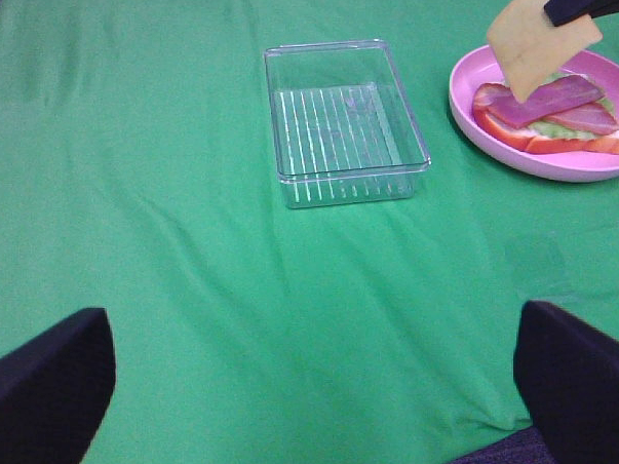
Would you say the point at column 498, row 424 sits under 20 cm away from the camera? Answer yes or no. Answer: no
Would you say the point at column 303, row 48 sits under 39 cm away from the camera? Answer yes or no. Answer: no
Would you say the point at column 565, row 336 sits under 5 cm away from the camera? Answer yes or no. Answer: no
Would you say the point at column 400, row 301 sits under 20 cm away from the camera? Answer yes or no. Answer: no
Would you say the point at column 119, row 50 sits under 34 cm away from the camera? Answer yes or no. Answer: no
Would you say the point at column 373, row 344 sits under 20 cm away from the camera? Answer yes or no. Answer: no
